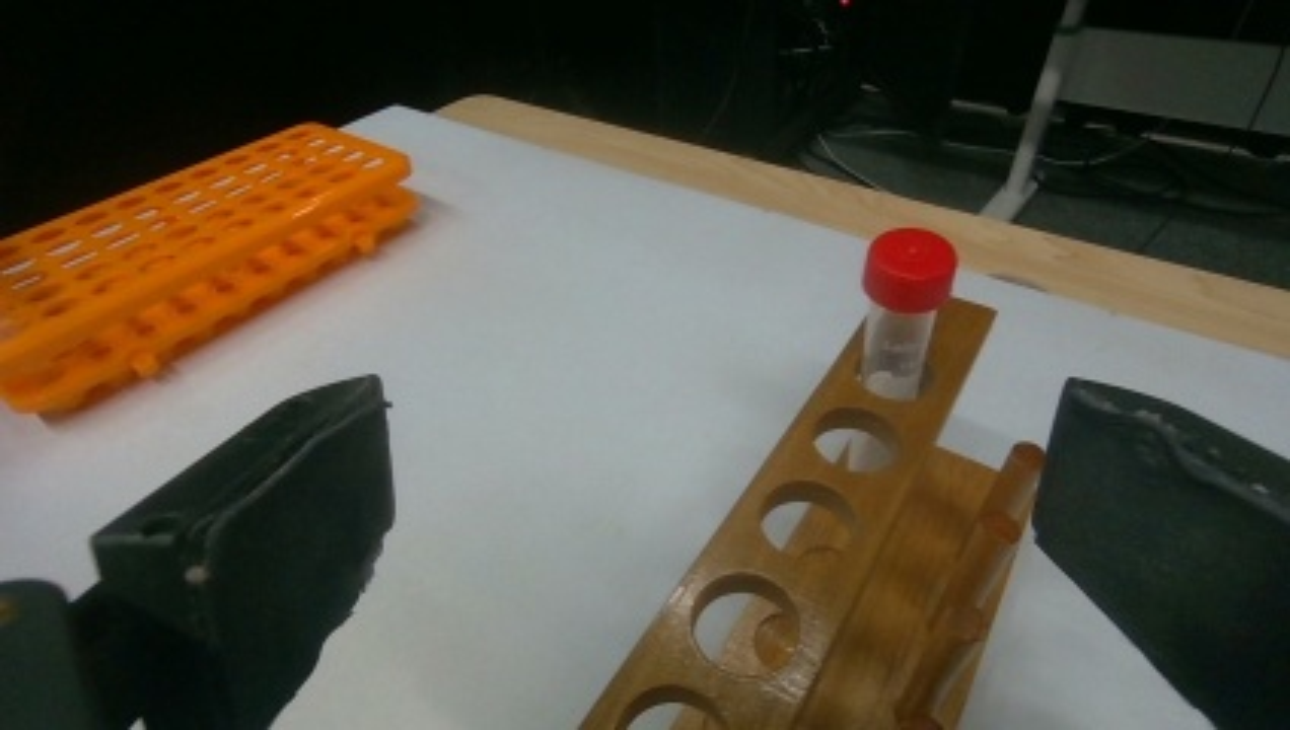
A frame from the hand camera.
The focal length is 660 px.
Question: Can you estimate how wide the red cap actually is? A rough figure will do.
Answer: 19 millimetres

Question: From where the camera stands, is the red cap or the orange rack closer?
[A] the red cap [B] the orange rack
Answer: [A]

